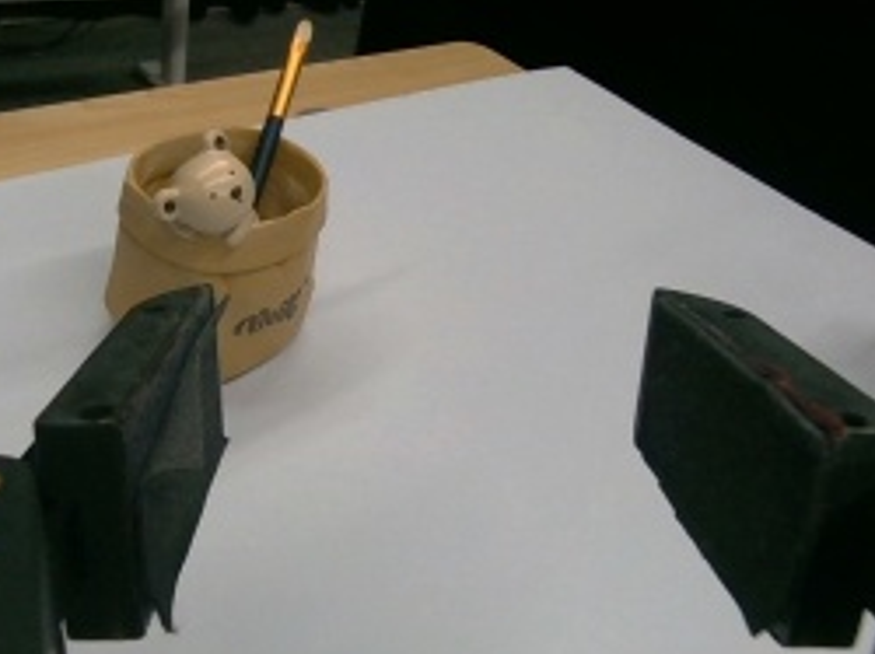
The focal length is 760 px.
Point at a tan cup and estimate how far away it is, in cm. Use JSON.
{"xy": [257, 271], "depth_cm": 27.8}
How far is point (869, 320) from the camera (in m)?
0.45
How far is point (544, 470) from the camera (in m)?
0.31
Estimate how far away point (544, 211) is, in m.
0.47
